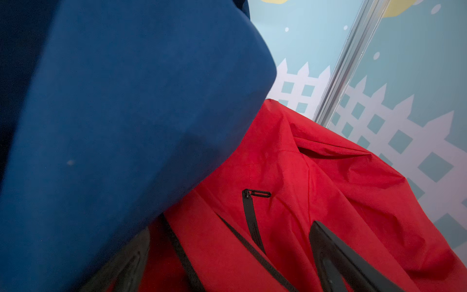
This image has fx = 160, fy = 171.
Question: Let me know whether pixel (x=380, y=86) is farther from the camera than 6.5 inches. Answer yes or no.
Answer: yes

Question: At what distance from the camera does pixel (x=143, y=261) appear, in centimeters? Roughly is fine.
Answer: Maybe 9 centimeters.

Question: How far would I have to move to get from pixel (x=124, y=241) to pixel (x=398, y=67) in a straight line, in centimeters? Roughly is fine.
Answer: 45 centimeters or so.

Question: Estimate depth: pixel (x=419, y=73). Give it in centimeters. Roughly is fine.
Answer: Estimated at 26 centimeters.

